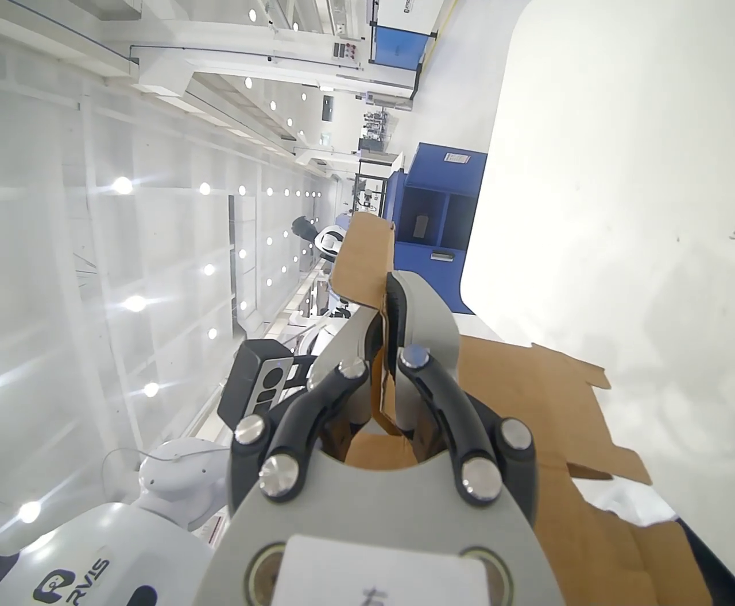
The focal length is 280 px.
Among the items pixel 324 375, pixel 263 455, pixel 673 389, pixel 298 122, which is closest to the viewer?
pixel 263 455

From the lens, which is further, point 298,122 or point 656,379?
point 298,122

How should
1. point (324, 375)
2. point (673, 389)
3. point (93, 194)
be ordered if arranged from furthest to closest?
point (93, 194) > point (673, 389) > point (324, 375)

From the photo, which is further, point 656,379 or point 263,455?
point 656,379

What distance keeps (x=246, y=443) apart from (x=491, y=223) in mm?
570

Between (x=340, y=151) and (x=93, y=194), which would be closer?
(x=93, y=194)

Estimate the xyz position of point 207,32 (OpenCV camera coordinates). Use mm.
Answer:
(-2354, -3367, 3324)

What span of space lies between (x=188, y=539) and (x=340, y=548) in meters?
0.420

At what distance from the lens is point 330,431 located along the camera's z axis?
76 millimetres

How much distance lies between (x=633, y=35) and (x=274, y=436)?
480 millimetres

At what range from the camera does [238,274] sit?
5513mm

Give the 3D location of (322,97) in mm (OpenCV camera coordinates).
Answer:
(-1365, -4381, 6236)

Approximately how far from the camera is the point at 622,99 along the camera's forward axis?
0.947ft

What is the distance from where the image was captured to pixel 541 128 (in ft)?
1.419

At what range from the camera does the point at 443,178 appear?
1.101 m

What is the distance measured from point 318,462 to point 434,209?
1344 mm

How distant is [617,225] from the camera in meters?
0.283

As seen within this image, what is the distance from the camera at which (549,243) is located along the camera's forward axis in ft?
1.249

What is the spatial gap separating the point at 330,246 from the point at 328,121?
5.601m

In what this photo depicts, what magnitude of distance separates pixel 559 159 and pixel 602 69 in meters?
0.110

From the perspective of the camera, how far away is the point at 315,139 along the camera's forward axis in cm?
645.7

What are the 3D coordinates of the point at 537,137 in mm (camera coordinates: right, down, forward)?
(252, -240, 441)

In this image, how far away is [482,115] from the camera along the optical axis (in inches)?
93.45
